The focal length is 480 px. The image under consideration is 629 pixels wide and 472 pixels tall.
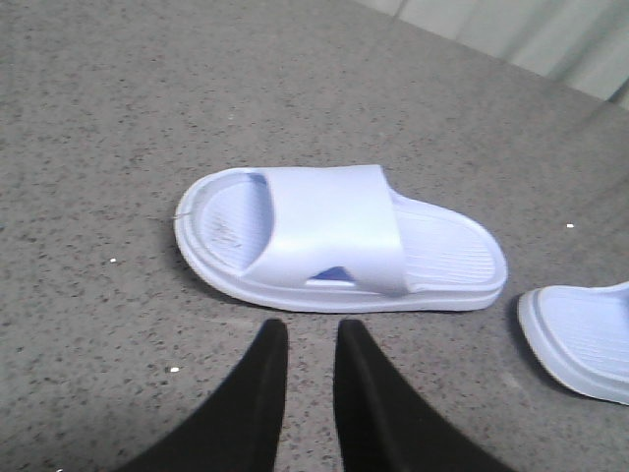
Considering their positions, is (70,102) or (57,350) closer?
(57,350)

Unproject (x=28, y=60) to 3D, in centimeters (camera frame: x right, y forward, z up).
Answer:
(-19.0, 32.5, 10.4)

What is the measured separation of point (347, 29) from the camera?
0.540 m

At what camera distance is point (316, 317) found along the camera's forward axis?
29.9 centimetres

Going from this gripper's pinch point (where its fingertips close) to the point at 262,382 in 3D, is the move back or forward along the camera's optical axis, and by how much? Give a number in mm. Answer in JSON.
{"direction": "back", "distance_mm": 34}

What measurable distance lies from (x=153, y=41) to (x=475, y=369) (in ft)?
1.126

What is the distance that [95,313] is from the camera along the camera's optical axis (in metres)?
0.244

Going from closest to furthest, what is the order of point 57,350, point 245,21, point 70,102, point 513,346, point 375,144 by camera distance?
point 57,350 < point 70,102 < point 513,346 < point 375,144 < point 245,21

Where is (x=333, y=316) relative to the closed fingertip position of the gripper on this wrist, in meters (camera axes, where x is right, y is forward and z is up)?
(0.012, 0.188, -0.030)

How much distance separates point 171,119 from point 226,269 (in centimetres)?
14.2

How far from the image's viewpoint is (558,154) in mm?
571

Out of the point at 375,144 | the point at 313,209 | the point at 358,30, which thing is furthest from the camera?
the point at 358,30

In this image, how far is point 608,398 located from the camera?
1.117ft

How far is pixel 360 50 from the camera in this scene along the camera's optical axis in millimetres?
525

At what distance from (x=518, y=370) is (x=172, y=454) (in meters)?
0.329

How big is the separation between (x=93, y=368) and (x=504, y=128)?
488 millimetres

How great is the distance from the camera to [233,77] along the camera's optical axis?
40.6 cm

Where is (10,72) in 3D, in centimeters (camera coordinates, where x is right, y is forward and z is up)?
(-19.5, 31.3, 9.2)

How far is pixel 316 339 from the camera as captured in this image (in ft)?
0.948

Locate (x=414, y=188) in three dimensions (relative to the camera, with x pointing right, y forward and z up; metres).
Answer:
(0.086, 0.419, 0.024)

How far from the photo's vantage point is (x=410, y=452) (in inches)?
2.56

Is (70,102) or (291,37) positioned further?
(291,37)

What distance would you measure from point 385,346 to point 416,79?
33.8 cm

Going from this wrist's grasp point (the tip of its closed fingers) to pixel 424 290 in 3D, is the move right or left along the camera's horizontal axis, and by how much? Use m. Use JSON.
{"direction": "right", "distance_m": 0.068}

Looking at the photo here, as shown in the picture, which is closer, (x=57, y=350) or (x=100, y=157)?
(x=57, y=350)

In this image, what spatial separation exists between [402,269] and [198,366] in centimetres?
12.6

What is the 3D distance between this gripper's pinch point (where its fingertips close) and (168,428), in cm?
14.5
